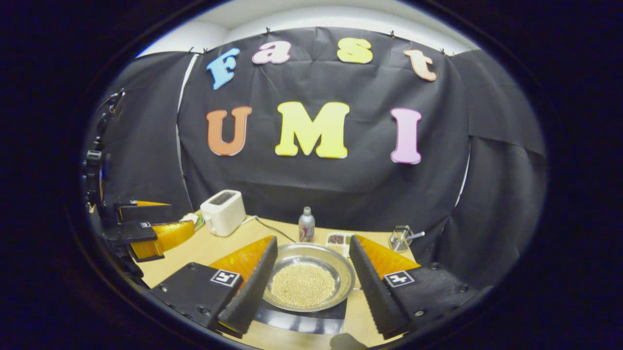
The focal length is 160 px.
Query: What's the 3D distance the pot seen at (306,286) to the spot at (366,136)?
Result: 0.71 m
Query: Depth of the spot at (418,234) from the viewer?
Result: 0.47 m
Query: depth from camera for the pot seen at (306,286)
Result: 0.35 m
